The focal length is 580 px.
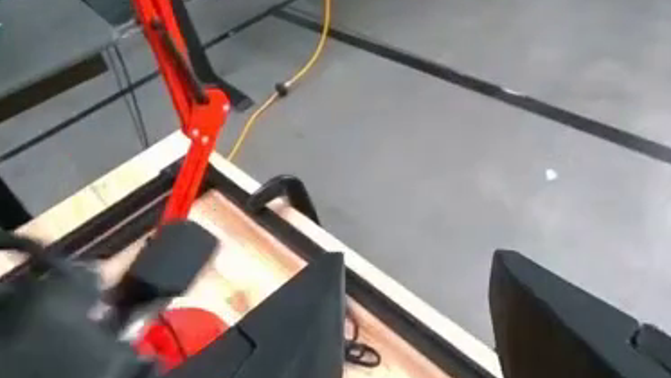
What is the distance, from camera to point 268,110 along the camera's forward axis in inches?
104.93

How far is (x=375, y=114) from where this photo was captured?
243.6cm

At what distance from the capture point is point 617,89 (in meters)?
2.17

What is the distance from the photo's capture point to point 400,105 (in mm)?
2437

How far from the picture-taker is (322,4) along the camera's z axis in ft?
11.19

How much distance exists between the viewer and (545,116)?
2152 mm

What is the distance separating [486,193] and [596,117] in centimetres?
54.5

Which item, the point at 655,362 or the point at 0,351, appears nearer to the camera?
the point at 655,362

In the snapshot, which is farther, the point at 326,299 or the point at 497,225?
the point at 497,225

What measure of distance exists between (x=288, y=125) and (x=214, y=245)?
89.89 inches

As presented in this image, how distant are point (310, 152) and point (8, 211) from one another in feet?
3.73

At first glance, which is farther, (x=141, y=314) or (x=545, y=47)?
(x=545, y=47)

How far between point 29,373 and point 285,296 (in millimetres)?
139

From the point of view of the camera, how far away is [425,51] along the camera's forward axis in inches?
107.10

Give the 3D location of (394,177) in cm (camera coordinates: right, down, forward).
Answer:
(21.9, -4.3, 211.0)

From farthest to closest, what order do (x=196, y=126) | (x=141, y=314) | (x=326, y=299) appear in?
(x=196, y=126) → (x=141, y=314) → (x=326, y=299)

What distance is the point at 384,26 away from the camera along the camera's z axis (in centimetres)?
300.5

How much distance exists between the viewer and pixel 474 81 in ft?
7.97

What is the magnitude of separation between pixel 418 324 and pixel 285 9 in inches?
124.30

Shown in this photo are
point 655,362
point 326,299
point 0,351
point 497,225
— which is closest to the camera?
point 655,362

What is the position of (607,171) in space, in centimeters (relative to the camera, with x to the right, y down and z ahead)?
(89.5, -5.6, 186.4)

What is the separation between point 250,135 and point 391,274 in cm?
104.4

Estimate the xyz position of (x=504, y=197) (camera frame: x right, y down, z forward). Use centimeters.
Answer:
(56.0, 2.6, 189.6)
